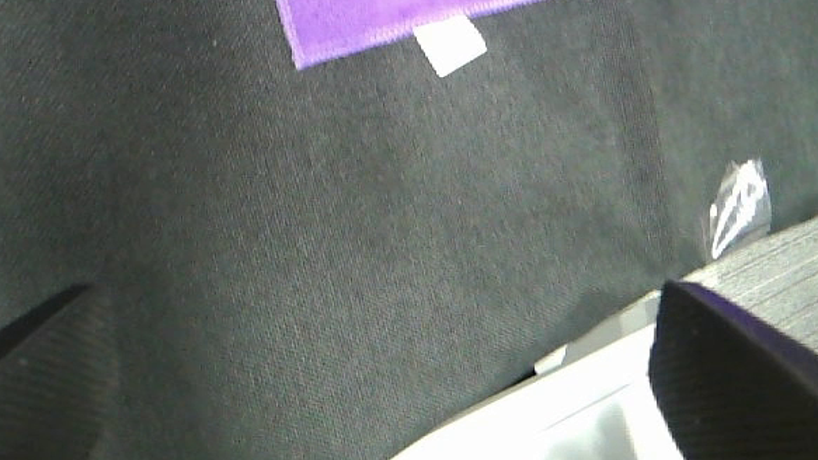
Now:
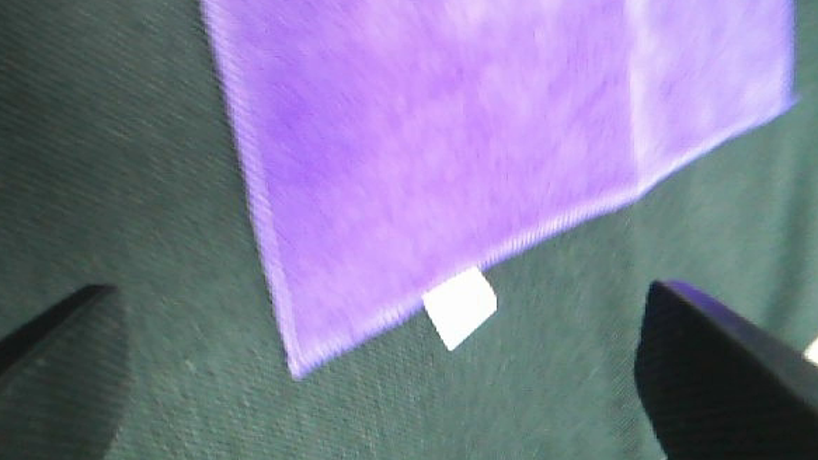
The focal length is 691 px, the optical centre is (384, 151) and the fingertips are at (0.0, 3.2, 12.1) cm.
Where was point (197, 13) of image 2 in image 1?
out of view
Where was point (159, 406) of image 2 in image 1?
[192, 67]
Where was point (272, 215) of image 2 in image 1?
out of view
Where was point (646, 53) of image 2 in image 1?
out of view
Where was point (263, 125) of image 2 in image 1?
out of view
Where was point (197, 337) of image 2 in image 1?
[219, 21]
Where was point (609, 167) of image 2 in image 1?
out of view
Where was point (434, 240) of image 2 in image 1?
out of view
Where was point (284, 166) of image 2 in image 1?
out of view
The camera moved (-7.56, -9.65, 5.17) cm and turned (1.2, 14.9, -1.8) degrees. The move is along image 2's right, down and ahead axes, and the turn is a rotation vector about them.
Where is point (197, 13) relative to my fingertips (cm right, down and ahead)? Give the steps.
Same point in image 1: out of view, so can't triangulate
Estimated depth ≈ 17.3 cm
Right of the camera = (x − centre x) × depth ÷ focal length = (197 − 384) × 17.3 ÷ 691 = -4.7 cm
Down from the camera = (y − centre y) × depth ÷ focal length = (13 − 151) × 17.3 ÷ 691 = -3.5 cm
From the fingertips = (right, down, depth) − fingertips = (-4.7, -3.5, 17.3) − (0.0, 3.2, 12.1) = (-4.7, -6.7, 5.2) cm
Between the fingers? no
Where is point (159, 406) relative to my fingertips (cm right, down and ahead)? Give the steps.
Same point in image 1: (192, 67)
Lens distortion: small
Without the rotation = (192, 67) rotated by (-1.2, -14.9, 1.8) degrees = (-18, 63)
Parallax in y = 63 − 406 = -343 px
Pixels from centre = 63 − 151 = -88 px
Depth = (focal length × move down − pixels from centre × move ahead) ÷ parallax = (691 × (-9.65) − (-88) × 5.17) ÷ (-343) = (-6668.15 − (-454.96)) ÷ (-343) = -6213.19 ÷ (-343) = 18.1 cm
Right of the camera = (x − centre x) × depth ÷ focal length = (159 − 384) × 18.1 ÷ 691 = -5.9 cm
Down from the camera = (y − centre y) × depth ÷ focal length = (406 − 151) × 18.1 ÷ 691 = 6.7 cm
From the fingertips = (right, down, depth) − fingertips = (-5.9, 6.7, 18.1) − (0.0, 3.2, 12.1) = (-5.9, 3.5, 6.0) cm
Between the fingers? no
